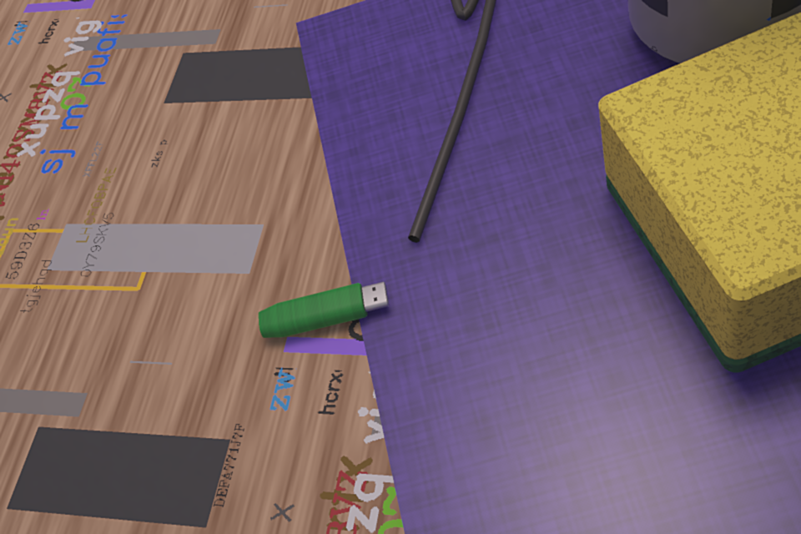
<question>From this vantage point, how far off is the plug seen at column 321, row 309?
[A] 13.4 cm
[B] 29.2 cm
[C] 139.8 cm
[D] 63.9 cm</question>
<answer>[B] 29.2 cm</answer>
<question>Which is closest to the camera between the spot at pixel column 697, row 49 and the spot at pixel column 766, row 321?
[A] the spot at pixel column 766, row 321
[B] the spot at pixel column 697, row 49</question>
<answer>[A] the spot at pixel column 766, row 321</answer>
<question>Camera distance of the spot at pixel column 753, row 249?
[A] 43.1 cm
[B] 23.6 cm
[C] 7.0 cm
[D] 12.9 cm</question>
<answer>[B] 23.6 cm</answer>
